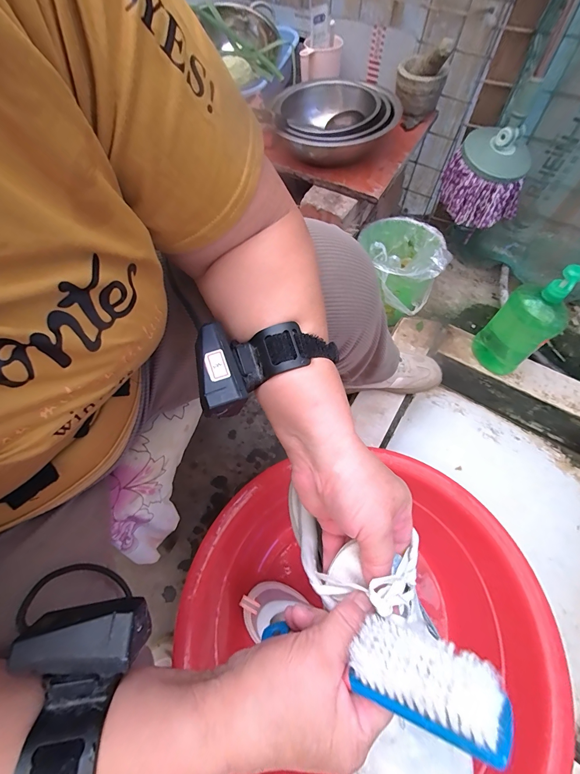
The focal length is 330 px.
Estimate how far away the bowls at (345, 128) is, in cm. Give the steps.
Edge pixels: (271, 111), (402, 111)
Real size: about 29.8 cm
Size in the image = 402 - 271 = 131 px
Distance from the camera = focal length * real size / size in the image = 330 * 29.8 / 131 = 75.1 cm
